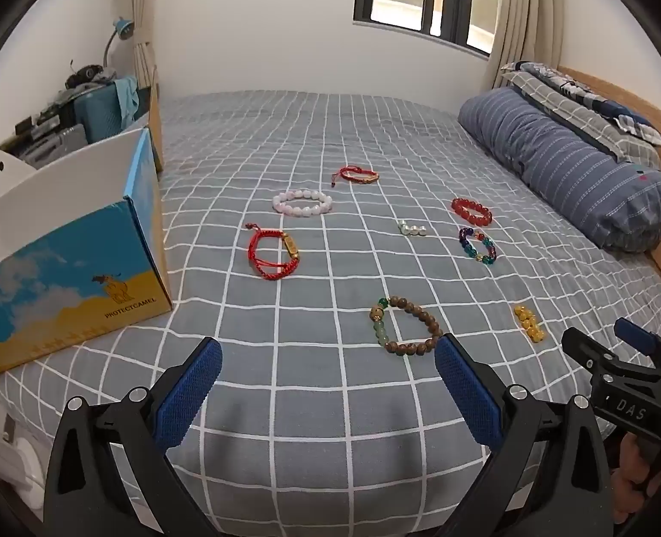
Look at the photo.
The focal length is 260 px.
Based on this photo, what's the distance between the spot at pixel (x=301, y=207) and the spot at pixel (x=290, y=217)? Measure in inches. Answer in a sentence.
The spot at pixel (x=301, y=207) and the spot at pixel (x=290, y=217) sit about 1.2 in from each other.
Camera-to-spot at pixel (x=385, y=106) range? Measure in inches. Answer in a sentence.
The spot at pixel (x=385, y=106) appears at a camera distance of 36.6 in.
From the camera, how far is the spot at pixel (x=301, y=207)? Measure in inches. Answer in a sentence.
The distance from the camera to the spot at pixel (x=301, y=207) is 13.3 in.
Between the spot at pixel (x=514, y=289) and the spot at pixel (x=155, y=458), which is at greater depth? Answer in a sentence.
Of the spot at pixel (x=514, y=289) and the spot at pixel (x=155, y=458), the more distant from the viewpoint is the spot at pixel (x=514, y=289).
